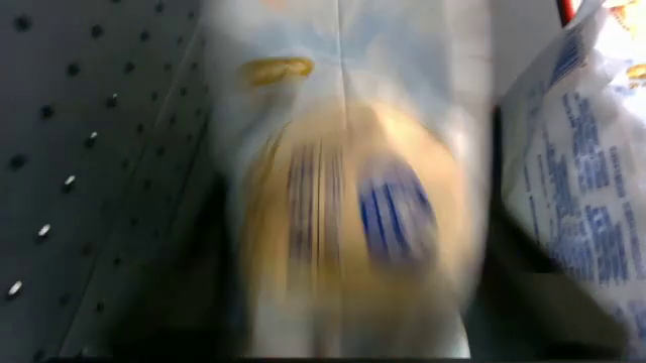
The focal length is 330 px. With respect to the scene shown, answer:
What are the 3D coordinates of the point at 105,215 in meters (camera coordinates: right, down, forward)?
(-0.112, 0.015, 0.174)

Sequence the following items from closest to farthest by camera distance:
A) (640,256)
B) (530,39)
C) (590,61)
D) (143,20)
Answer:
(640,256), (590,61), (143,20), (530,39)

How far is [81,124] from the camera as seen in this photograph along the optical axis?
15.8 centimetres

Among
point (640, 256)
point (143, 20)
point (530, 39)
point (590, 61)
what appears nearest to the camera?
point (640, 256)

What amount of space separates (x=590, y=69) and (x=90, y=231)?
242mm

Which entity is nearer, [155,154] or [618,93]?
[618,93]

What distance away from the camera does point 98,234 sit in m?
0.171

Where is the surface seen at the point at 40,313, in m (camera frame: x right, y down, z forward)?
(-0.122, 0.055, 0.145)

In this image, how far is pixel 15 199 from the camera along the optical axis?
133 mm

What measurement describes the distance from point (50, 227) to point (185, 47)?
14.8 cm

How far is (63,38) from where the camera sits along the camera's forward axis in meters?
0.147

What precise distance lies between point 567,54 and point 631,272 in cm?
10.0

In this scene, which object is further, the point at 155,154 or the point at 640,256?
the point at 155,154

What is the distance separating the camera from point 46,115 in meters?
0.142

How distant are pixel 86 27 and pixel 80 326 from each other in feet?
0.477

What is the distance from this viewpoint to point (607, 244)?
0.115 m

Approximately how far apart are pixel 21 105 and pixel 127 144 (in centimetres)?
5.6

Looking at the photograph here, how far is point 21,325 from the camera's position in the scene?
5.45 inches

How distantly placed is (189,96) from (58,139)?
0.106m

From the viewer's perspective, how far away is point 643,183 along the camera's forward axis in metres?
0.111

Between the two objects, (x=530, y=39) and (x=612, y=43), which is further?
(x=530, y=39)

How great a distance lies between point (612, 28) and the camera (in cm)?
13.9

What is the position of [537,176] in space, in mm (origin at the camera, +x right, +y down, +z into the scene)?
(103, -5, 156)
